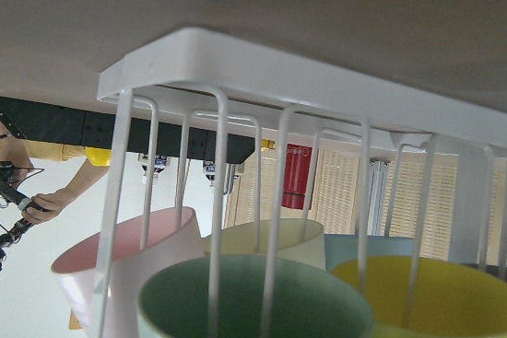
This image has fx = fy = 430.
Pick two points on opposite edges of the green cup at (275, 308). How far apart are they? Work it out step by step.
True span: about 7.5 cm
Endpoints: (138, 308), (369, 308)
Apparent span = 369 - 138 = 231 px
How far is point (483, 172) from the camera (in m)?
0.26
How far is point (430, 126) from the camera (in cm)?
15.7
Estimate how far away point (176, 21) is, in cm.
11.1
